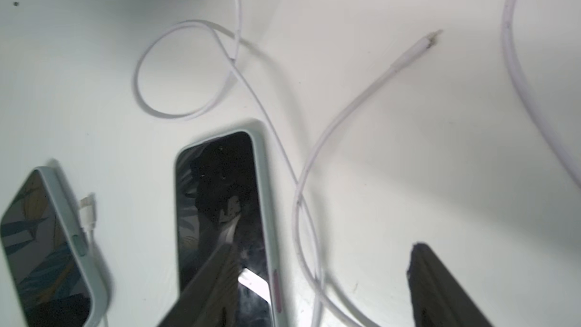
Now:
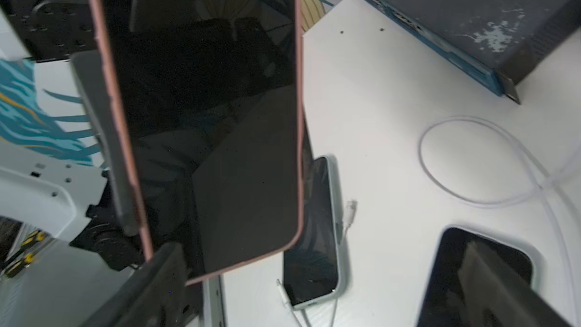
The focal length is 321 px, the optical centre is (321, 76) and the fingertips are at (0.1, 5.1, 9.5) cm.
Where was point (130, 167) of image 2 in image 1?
out of view
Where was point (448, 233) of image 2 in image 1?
[181, 157]
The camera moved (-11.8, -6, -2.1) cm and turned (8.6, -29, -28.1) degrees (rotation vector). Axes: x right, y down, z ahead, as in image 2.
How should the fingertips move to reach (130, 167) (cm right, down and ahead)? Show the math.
Same point in image 1: out of view, so can't triangulate
Depth by eye ≈ 12.4 cm
Right of the camera ≈ -7.4 cm
Down from the camera ≈ 3.3 cm
From the fingertips = (right, down, depth) - fingertips = (-7.4, 3.3, 12.4) - (0.1, 5.1, 9.5) = (-7.5, -1.8, 2.9) cm
Would closing now pinch that exact spot? no
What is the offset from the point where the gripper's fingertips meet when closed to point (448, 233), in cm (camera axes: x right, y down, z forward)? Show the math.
Same point in image 1: (181, 157)
Lens distortion: small
Without the rotation = (181, 157) rotated by (-8.6, 29, 28.1) degrees = (313, 164)
Shift in x = 313 - 448 = -135 px
Pixels from centre = 313 - 321 = -8 px
Depth = (focal length × move right - pixels from centre × move ahead) / shift = (321 × (-11.8) - (-8) × (-2.1)) / (-135) = (-3787.8 - 16.8) / (-135) = -3804.6 / (-135) = 28.2 cm
Right of the camera ≈ 11.2 cm
Down from the camera ≈ 12.9 cm
From the fingertips = (right, down, depth) - fingertips = (11.2, 12.9, 28.2) - (0.1, 5.1, 9.5) = (11.1, 7.8, 18.7) cm
Would closing now pinch that exact spot? no
